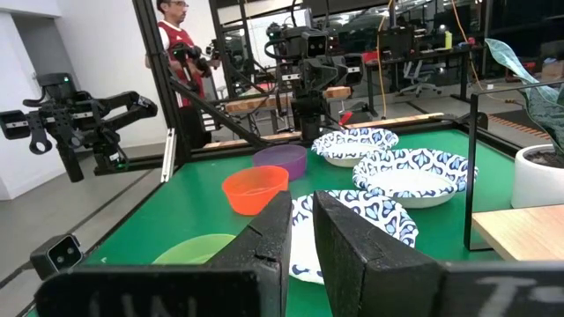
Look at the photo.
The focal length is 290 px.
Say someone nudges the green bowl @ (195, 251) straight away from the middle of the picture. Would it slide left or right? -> left
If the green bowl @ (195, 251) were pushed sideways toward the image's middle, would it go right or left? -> right
